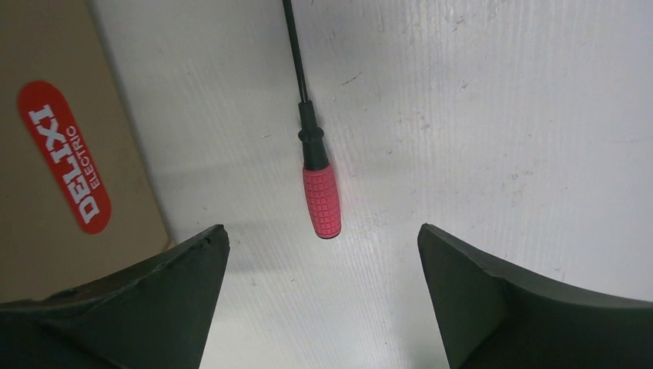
[request] Which one is less deep in the scene, the thin shaft or the red label?
[reply] red label
[request] Give me a length estimate for the red label. Give it in cm. Leave out the unit.
[reply] 7.8
[request] Depth of the screwdriver from the viewer? Give it in cm. Leave out the unit.
[reply] 21.5
